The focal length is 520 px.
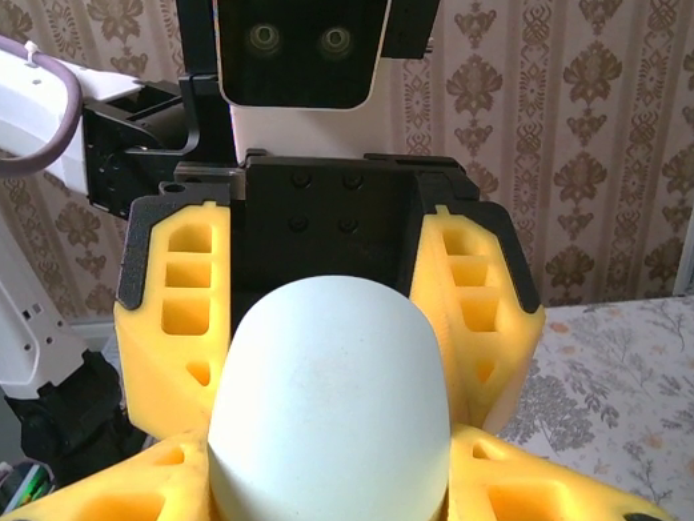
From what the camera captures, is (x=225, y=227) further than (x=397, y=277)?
No

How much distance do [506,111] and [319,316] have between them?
642 millimetres

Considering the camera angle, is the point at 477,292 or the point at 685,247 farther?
the point at 685,247

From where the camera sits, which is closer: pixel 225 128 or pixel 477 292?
pixel 477 292

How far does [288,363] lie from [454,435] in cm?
3.0

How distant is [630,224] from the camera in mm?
744

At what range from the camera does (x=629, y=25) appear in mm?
624

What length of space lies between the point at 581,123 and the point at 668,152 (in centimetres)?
12.6

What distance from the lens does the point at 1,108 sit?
27.8 centimetres

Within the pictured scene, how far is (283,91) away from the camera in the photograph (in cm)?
14.0

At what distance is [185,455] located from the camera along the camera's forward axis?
81mm

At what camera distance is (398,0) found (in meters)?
0.14

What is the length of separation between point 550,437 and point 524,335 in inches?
18.18

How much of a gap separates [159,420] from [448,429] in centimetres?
6.5

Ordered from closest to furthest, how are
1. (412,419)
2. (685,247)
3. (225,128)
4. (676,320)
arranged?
(412,419) < (225,128) < (676,320) < (685,247)

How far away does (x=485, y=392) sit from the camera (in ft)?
0.38

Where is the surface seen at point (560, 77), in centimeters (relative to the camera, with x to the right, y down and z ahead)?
(26.2, -22.5, 65.1)

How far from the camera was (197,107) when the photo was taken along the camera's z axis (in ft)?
0.71

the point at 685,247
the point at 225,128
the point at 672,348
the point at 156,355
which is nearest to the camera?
the point at 156,355

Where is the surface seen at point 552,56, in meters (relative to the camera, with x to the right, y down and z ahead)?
(0.248, -0.247, 0.639)

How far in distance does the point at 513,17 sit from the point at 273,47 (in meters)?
0.58

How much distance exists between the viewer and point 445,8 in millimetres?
613

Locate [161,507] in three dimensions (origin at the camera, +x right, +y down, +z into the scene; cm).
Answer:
(-2.5, 3.4, 6.9)
